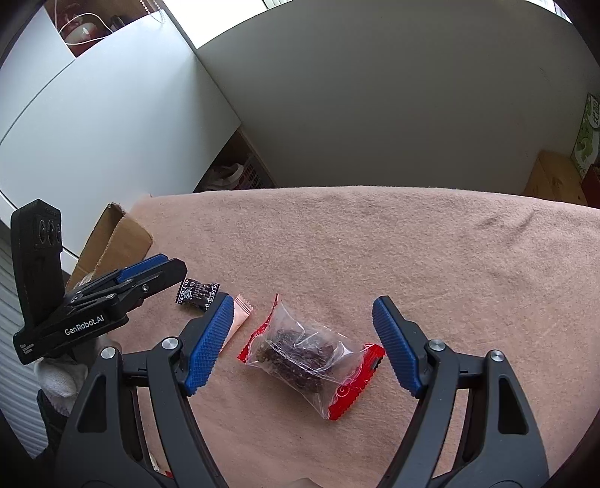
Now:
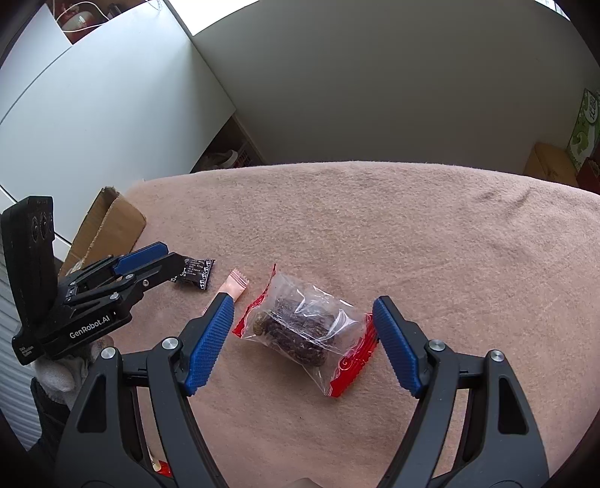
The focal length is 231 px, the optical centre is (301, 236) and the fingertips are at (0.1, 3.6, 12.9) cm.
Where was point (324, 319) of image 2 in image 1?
[323, 351]
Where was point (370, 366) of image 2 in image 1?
[367, 392]
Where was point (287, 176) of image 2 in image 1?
[291, 201]
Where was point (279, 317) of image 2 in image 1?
[279, 348]
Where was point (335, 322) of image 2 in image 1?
[333, 353]
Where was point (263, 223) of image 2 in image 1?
[266, 250]
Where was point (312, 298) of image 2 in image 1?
[312, 330]
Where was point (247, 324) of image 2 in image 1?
[251, 351]
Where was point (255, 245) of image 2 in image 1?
[259, 272]
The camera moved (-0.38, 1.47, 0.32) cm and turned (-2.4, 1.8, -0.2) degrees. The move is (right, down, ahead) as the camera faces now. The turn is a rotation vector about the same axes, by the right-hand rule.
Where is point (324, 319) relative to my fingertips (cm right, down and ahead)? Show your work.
Match in image 1: (323, 351)
Lens distortion: too large to triangulate
Depth ≈ 11.8 cm
Right of the camera ≈ 1.3 cm
Down from the camera ≈ 4.4 cm
From the fingertips = (right, down, depth) - fingertips = (1.3, 4.4, 11.8) - (0.1, 3.6, 12.9) = (1.2, 0.8, -1.1) cm
Between the fingers? yes
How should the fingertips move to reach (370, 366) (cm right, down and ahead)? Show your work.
Match in image 1: (367, 392)
Lens distortion: too large to triangulate
Depth ≈ 11.4 cm
Right of the camera ≈ 4.0 cm
Down from the camera ≈ 7.5 cm
From the fingertips = (right, down, depth) - fingertips = (4.0, 7.5, 11.4) - (0.1, 3.6, 12.9) = (3.9, 3.9, -1.5) cm
Between the fingers? no
